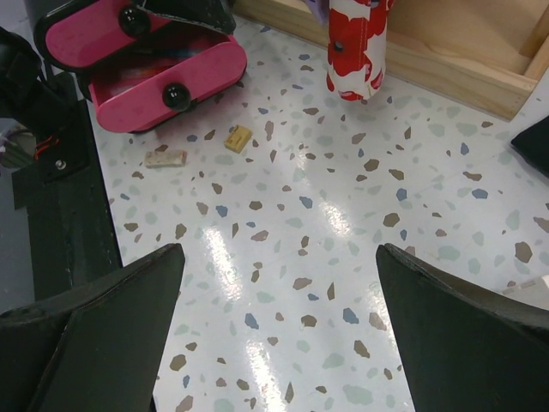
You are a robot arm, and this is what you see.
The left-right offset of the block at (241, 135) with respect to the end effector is 5.0 cm to the left.
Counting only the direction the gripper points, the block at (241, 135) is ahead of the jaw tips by 26.9 cm.
